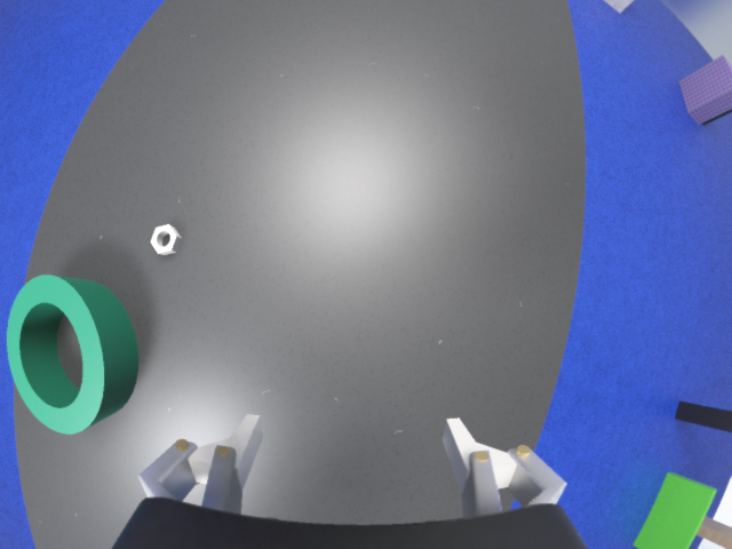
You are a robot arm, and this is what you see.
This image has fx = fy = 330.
The camera depth at point (x=370, y=510) is 0.217 meters.
From where the picture was taken, the nut at (x=160, y=237) is about 0.209 meters away.
The distance from the camera to point (x=438, y=58) is 0.263 meters.
The depth of point (x=153, y=198) is 0.214 meters.
From where the picture was taken, point (x=241, y=280) is about 0.220 meters away.
From the lens, point (x=358, y=24) is about 0.254 meters away.
In camera coordinates, point (x=630, y=364) has a depth of 1.054 meters.
